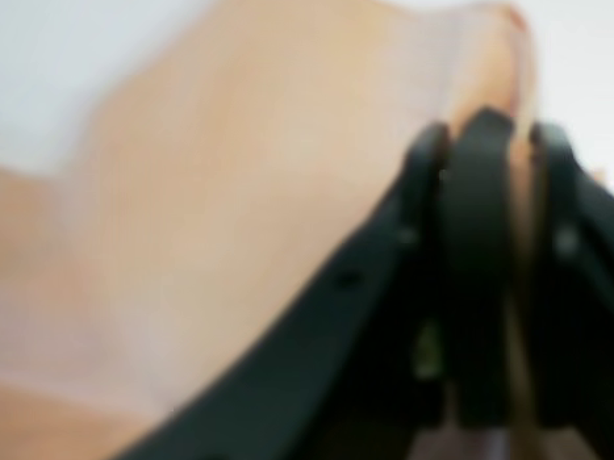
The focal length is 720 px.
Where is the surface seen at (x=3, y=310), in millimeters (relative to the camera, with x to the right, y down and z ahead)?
(-64, 18, 184)

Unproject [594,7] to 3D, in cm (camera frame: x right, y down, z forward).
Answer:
(6.7, -5.3, 15.9)

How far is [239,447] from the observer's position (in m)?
0.063

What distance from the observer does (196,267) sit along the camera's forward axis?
0.170 m

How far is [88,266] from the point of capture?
179 millimetres

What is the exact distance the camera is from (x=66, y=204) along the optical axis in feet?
0.599

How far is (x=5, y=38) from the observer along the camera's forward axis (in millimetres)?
230

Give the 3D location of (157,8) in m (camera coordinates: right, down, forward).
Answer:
(-0.038, -0.059, 0.209)

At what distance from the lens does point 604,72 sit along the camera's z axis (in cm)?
15.7

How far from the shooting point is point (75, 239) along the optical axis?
0.181 meters

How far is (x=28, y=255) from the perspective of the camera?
18.4cm

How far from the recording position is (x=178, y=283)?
0.171 meters
